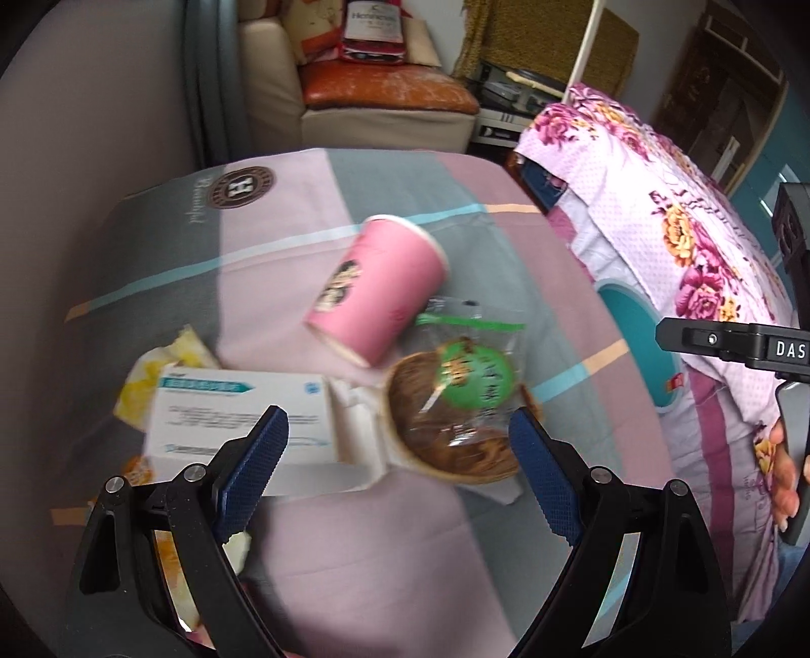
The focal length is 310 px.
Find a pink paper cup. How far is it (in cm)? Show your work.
Location: (395, 265)
Endpoints: (340, 263), (415, 315)
Apparent span = sqrt((415 - 340)^2 + (315 - 263)^2) = 91 px
Physical span: about 5.8 cm
Depth = focal length * physical span / apparent span = 310 * 5.8 / 91 = 19.8 cm
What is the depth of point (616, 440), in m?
0.215
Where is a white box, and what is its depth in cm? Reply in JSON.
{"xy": [201, 407], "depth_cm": 14.3}
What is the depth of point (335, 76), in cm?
78.8
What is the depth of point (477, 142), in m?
1.316
